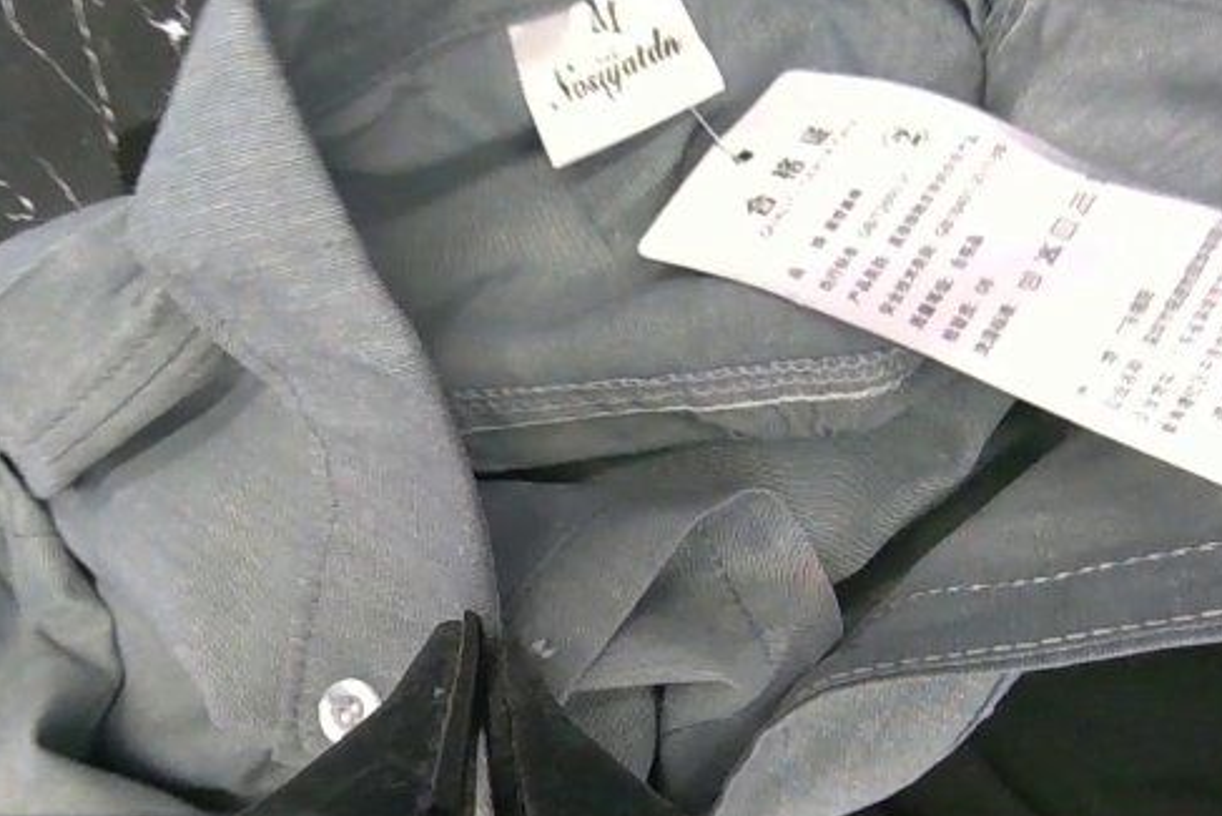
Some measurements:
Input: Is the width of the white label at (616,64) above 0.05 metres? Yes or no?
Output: no
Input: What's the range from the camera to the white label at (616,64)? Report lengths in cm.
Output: Approximately 18.4 centimetres.
